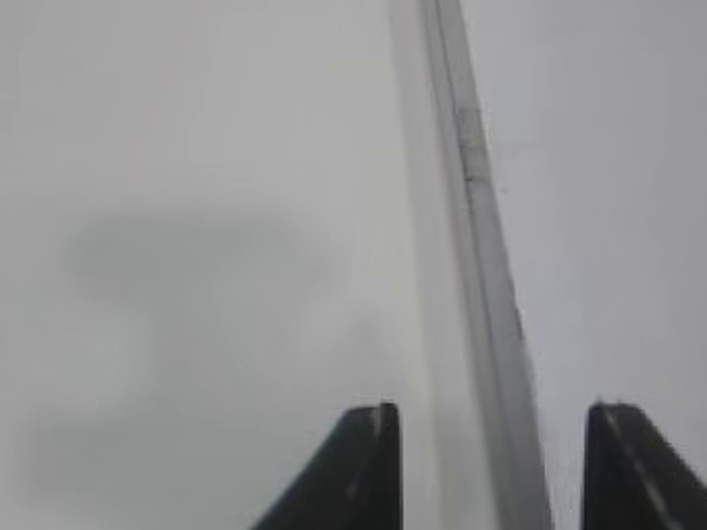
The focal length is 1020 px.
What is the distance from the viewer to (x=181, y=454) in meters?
0.37

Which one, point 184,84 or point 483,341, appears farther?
point 184,84

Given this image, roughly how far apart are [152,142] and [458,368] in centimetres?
17.9

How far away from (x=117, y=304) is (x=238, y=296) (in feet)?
0.15

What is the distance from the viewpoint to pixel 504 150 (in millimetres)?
432

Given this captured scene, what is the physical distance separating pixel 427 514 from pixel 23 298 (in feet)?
0.60

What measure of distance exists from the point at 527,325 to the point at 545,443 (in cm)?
4.8

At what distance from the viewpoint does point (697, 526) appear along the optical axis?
3.44 inches

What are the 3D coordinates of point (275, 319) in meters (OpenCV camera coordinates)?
(-0.029, 0.020, 0.398)

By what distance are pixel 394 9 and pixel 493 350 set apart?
0.655 ft

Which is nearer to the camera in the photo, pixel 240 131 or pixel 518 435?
pixel 518 435

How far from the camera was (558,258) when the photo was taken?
395 mm

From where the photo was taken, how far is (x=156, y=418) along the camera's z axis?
0.38 meters

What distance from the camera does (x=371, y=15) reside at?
494mm

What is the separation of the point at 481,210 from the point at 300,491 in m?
0.33

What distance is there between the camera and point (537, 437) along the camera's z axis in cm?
35.3

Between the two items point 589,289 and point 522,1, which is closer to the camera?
point 589,289

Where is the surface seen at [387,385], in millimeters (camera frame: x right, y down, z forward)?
(13, 44, 374)

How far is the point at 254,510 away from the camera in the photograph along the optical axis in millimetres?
354

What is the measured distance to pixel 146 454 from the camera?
1.220 feet

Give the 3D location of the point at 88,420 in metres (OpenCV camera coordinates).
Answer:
(-0.093, 0.055, 0.383)
